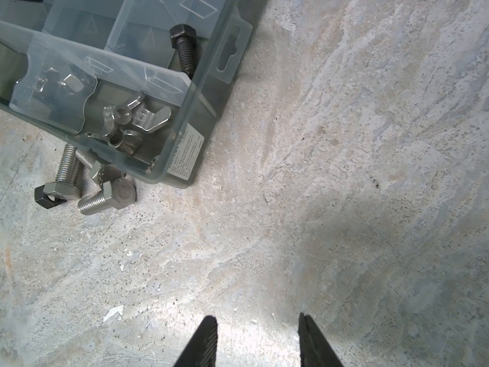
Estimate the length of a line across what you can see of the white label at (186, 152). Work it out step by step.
Real size ≈ 3.5 cm
Opposite edges: (177, 176), (196, 130)
Size in the image = √((196 - 177)² + (176 - 130)²) = 50 px
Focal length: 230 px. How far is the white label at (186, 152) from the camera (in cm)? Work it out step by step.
Distance from the camera = focal length × real size / size in the image = 230 × 3.5 / 50 = 16.1 cm
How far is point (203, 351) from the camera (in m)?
0.07
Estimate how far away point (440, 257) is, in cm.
14.1
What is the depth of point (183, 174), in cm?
17.2
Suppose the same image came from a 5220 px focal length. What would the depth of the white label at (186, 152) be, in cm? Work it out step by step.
Distance from the camera = focal length × real size / size in the image = 5220 × 3.5 / 50 = 365.4 cm
